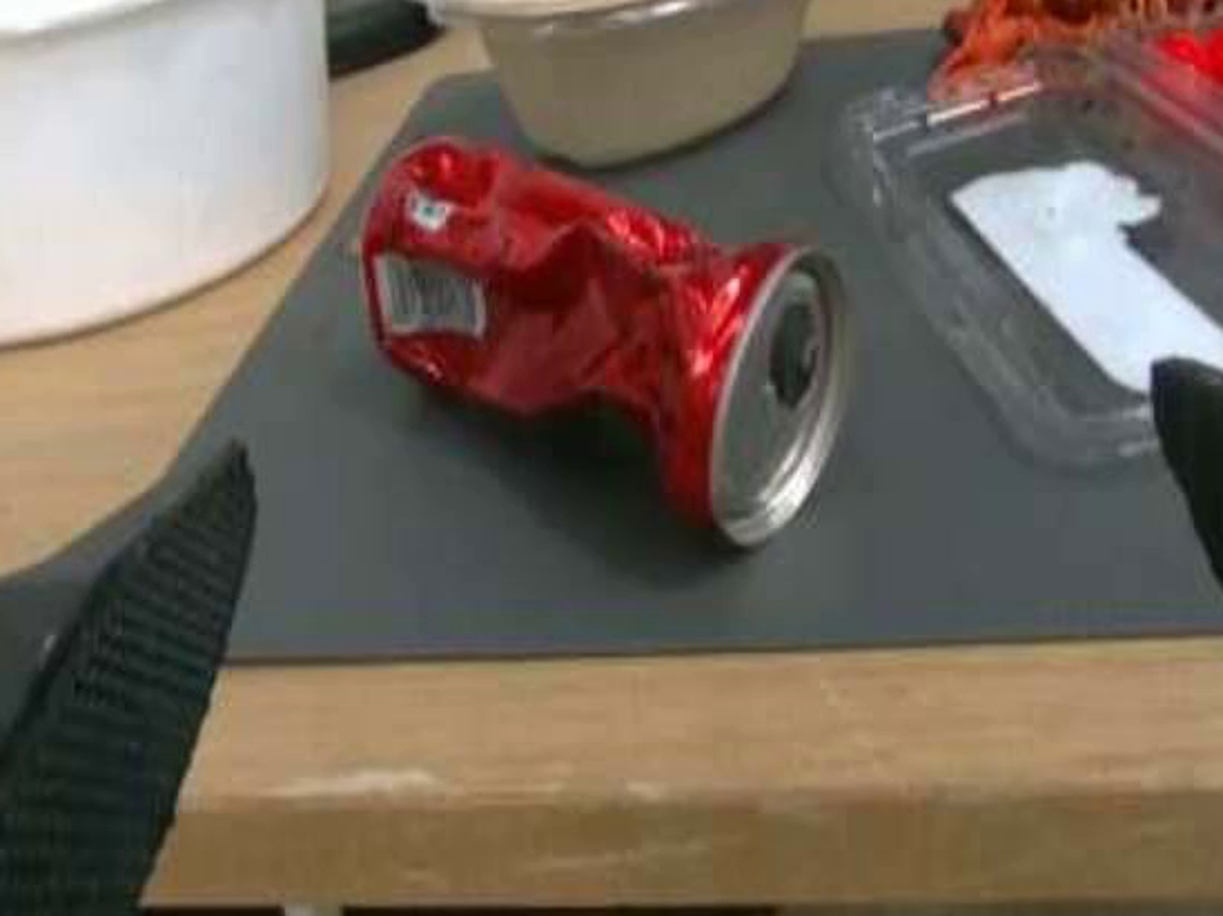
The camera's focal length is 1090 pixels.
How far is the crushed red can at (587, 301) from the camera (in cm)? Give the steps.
True size: about 13.1 cm
Opposite edges: (376, 196), (838, 427)
Size in the image = sqrt((838 - 376)^2 + (427 - 196)^2) = 517 px
Depth = focal length * true size / size in the image = 1090 * 13.1 / 517 = 27.6 cm
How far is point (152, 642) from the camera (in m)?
0.097
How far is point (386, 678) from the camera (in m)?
0.224
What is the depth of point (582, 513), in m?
0.259
